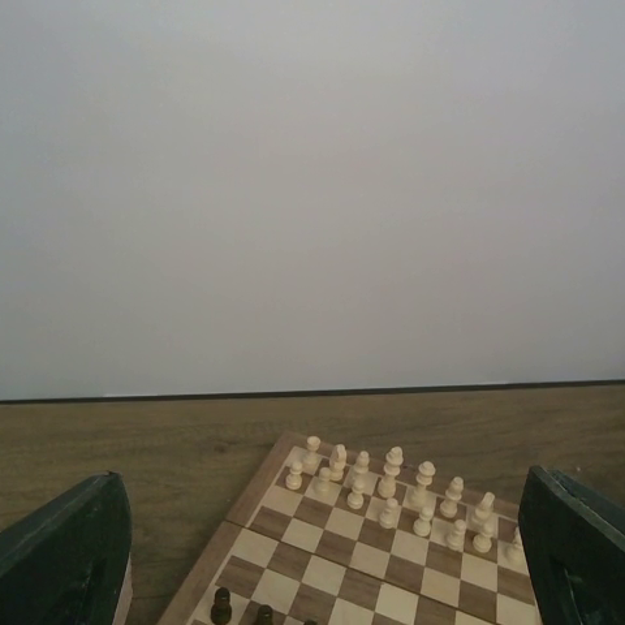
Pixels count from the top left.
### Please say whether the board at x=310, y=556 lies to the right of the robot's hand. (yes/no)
No.

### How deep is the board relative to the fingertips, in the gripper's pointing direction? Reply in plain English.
Something like 23.3cm.

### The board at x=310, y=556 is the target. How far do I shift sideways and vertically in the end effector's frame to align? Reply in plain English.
Go 1.1cm to the left and 29.3cm down.

